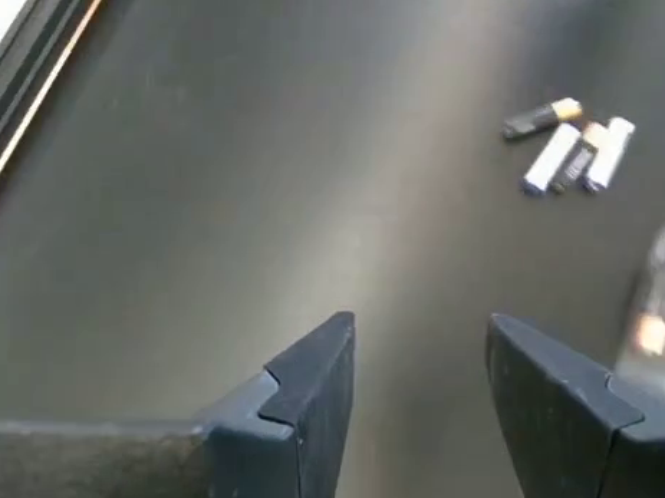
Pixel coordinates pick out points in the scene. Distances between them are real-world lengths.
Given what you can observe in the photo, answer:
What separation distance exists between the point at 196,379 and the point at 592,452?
0.764ft

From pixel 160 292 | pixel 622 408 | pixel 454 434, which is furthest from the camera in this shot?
pixel 160 292

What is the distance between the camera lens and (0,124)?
0.297m

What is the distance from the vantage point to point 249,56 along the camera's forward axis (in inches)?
11.66

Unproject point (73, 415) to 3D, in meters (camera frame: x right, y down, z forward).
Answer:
(-0.140, 0.091, 0.266)

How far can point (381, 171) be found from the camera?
26.9 cm

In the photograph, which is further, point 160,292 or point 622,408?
point 160,292

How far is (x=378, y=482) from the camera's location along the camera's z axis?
23.6 cm

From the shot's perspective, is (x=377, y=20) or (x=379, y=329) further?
(x=377, y=20)

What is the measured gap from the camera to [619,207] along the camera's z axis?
0.246 meters

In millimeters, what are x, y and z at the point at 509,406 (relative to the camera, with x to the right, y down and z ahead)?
(34, 31, 86)

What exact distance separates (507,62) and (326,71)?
4.32 inches

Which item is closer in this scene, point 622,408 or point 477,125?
point 622,408

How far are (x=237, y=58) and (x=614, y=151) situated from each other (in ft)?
0.757

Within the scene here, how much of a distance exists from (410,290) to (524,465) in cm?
17.3

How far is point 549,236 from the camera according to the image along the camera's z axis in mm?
248

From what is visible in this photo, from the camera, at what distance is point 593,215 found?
0.247 meters

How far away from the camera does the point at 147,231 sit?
0.282 metres

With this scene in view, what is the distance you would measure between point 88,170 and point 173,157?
0.172ft

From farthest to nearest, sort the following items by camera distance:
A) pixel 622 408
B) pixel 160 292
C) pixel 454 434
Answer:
pixel 160 292
pixel 454 434
pixel 622 408

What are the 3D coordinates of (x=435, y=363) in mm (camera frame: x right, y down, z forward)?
(55, 61, 243)

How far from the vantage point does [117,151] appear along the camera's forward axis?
295 mm

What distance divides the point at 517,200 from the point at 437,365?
0.103 metres
